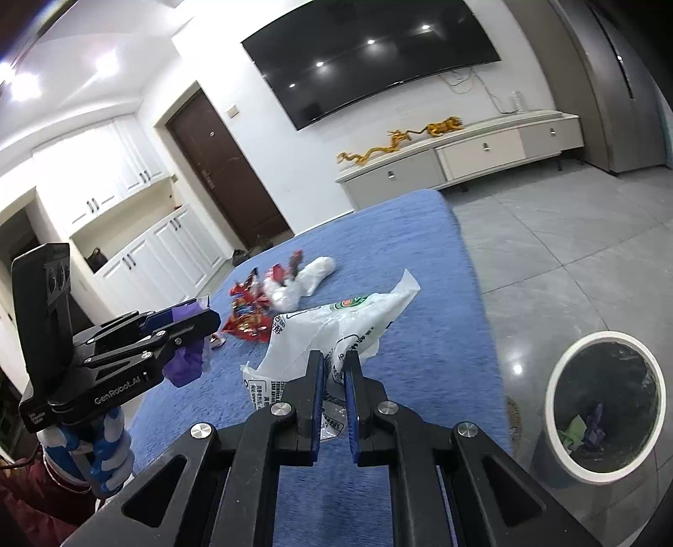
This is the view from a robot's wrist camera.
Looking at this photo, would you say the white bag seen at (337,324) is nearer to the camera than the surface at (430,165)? yes
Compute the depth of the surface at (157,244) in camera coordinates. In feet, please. 6.7
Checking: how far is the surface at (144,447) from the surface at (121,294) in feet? 6.4
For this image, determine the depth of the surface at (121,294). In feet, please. 5.2
